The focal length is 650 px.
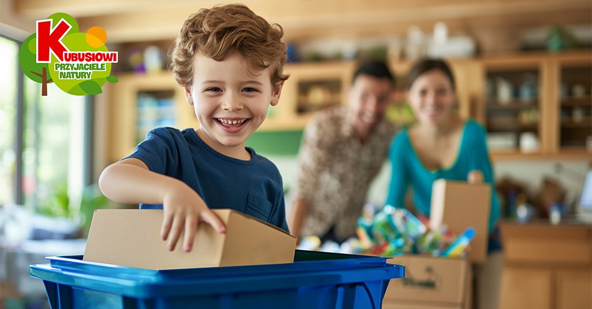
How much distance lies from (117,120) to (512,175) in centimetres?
366

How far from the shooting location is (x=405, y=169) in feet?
8.14

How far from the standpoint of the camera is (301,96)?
5707mm

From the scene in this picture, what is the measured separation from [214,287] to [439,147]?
5.83 feet

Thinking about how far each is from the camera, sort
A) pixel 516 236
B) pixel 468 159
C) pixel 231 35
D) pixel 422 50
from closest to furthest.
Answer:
pixel 231 35
pixel 468 159
pixel 516 236
pixel 422 50

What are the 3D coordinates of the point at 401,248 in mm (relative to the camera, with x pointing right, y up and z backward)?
(330, -293, -2031)

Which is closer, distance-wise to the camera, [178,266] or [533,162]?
[178,266]

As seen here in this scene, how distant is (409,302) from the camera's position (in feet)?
6.57

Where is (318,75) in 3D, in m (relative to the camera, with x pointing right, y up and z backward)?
(0.20, 0.68, -5.65)

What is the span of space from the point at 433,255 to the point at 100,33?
1.23 meters

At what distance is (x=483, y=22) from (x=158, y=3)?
2.62 metres

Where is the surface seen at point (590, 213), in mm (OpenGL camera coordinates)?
(2105, -421, -4648)

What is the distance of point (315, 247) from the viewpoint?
249 centimetres

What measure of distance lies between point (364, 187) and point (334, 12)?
234cm

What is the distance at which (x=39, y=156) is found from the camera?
548 cm

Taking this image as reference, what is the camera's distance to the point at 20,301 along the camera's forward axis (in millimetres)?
3352

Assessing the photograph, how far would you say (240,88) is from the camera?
1.15 meters

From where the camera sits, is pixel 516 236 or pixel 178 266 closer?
pixel 178 266

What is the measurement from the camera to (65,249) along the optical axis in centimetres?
366

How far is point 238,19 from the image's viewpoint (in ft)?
3.86

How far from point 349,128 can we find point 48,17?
5.73ft

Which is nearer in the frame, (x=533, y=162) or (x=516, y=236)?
(x=516, y=236)

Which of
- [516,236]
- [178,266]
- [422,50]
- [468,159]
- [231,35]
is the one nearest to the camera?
[178,266]
